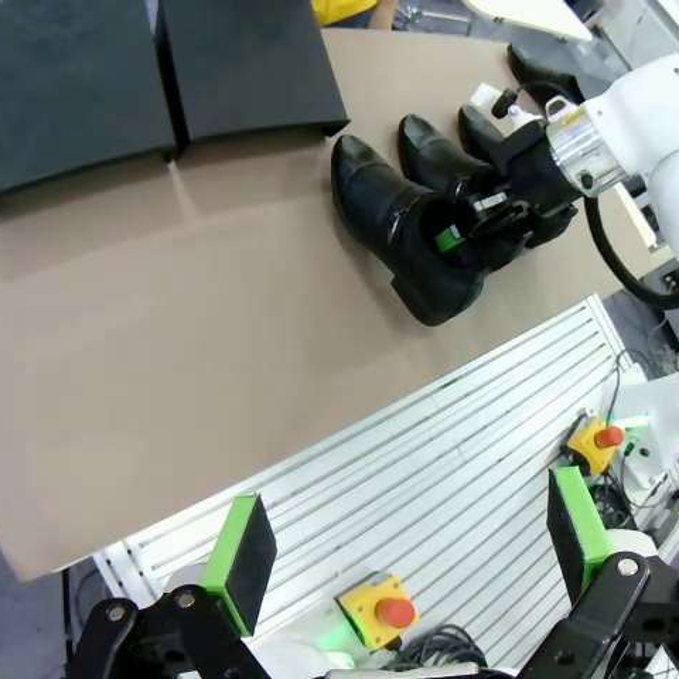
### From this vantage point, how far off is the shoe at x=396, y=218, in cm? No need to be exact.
55

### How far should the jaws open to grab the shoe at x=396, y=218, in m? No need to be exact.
0.10

